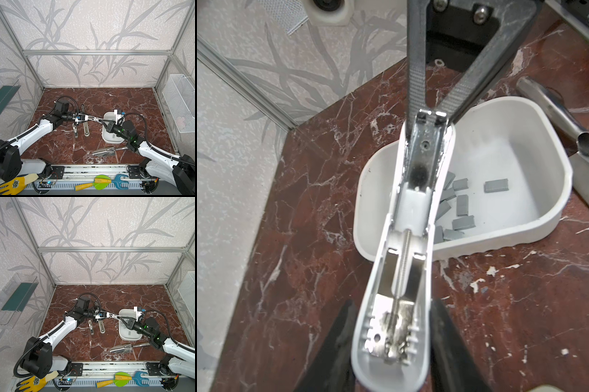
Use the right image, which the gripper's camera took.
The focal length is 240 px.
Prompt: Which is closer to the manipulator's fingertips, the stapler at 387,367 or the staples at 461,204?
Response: the stapler

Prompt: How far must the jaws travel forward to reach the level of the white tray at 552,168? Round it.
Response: 16 centimeters

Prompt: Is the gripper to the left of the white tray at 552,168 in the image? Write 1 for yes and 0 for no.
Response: 1

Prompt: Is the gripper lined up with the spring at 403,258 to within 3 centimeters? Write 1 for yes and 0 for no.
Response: 1

